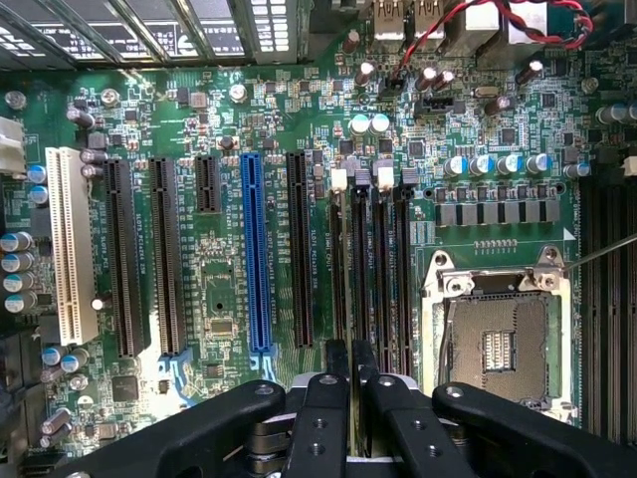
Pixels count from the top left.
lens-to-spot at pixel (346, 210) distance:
7 inches
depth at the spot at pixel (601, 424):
8 inches
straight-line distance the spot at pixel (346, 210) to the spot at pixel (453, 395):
4 inches
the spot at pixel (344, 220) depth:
7 inches
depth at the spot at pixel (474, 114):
7 inches
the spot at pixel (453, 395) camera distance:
4 inches
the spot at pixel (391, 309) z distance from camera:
7 inches
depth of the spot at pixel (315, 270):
7 inches
